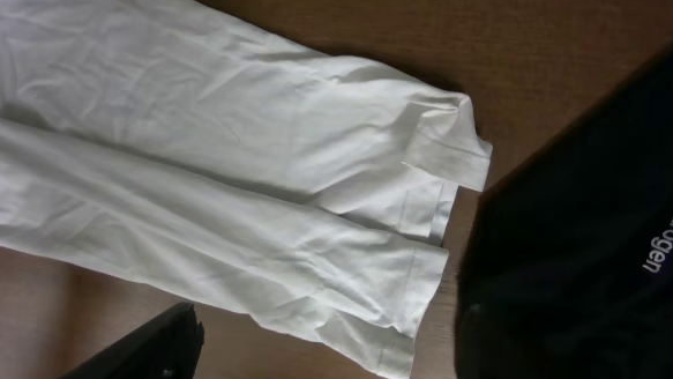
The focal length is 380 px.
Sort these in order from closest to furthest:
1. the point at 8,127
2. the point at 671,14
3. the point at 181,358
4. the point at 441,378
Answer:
the point at 181,358, the point at 671,14, the point at 441,378, the point at 8,127

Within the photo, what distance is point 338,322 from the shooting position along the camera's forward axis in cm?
31.1

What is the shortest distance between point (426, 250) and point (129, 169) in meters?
0.271

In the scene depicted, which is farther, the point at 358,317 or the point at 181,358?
the point at 358,317

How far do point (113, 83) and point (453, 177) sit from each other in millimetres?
303

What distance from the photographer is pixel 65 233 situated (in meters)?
0.357

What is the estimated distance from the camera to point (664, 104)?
261 mm

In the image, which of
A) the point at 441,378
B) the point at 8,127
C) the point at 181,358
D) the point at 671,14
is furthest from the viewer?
the point at 8,127

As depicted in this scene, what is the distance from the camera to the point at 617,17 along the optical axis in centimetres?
26.4

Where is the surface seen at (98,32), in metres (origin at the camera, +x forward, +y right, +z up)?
(0.325, -0.212, 0.139)

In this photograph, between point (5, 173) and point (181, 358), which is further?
point (5, 173)

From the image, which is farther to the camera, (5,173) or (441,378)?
(5,173)

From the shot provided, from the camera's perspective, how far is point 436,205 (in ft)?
0.981

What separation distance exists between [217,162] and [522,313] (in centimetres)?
27.5

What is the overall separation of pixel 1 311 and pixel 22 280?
0.048 m

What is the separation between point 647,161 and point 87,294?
0.496 m

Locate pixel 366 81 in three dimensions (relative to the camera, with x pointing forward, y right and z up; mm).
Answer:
(288, 23, 83)

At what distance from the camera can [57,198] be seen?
0.355m

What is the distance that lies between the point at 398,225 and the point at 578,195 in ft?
0.438

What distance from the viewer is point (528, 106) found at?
28.1 centimetres

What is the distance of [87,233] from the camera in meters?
0.353

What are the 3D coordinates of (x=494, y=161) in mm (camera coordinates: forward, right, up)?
(290, 122, 22)

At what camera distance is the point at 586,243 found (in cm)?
27.8
